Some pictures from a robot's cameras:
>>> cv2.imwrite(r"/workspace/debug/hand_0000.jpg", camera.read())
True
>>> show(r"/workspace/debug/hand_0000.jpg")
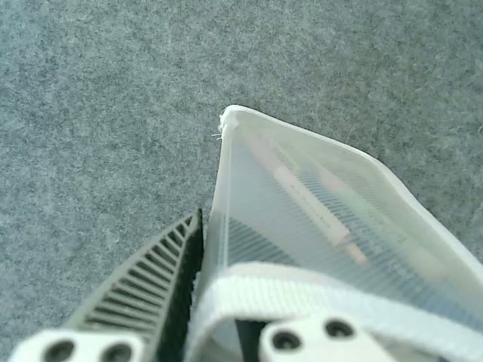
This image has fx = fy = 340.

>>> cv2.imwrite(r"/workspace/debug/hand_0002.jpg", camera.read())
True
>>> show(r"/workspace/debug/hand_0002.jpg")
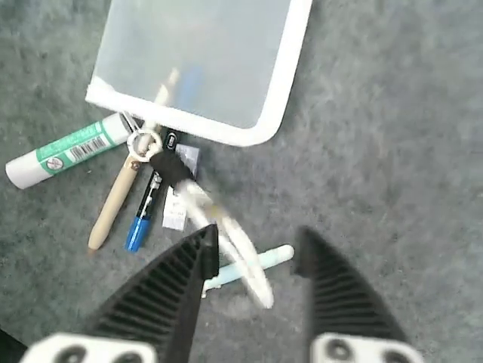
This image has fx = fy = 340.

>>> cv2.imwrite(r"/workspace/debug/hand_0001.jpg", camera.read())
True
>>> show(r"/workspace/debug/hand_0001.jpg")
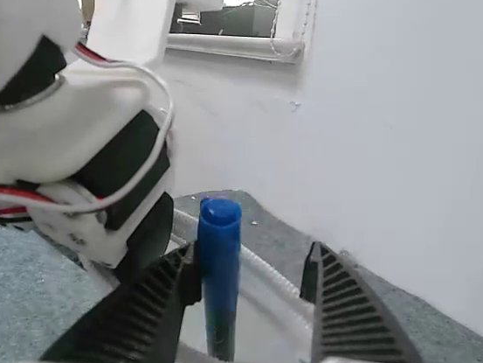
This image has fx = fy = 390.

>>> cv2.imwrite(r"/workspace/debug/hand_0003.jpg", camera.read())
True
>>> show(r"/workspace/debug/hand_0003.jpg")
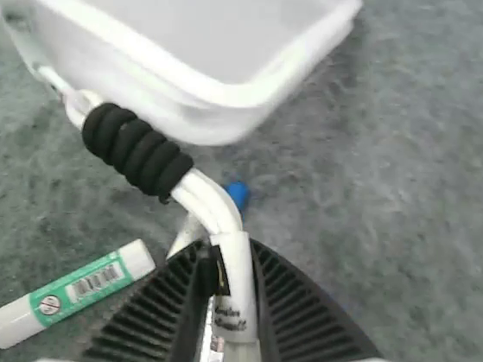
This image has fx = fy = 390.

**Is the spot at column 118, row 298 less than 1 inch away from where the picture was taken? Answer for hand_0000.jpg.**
No

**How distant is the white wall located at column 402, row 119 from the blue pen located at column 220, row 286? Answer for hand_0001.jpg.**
16.0 inches

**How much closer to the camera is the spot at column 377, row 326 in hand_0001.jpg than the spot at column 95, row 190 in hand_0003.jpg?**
5.6 inches

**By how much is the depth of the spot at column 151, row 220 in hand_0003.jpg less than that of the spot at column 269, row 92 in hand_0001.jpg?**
16.4 inches

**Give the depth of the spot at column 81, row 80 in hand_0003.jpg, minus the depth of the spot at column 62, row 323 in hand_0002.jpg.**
-4.0 inches

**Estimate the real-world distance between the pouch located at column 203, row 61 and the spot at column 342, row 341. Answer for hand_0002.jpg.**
8.5 inches

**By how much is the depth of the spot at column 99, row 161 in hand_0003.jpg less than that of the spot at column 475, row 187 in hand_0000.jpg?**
1.6 inches

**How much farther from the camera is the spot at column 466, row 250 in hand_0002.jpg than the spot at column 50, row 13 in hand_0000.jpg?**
1.6 inches

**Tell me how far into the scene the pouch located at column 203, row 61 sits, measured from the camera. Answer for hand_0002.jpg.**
9.7 inches

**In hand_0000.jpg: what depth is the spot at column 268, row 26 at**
10.3 inches

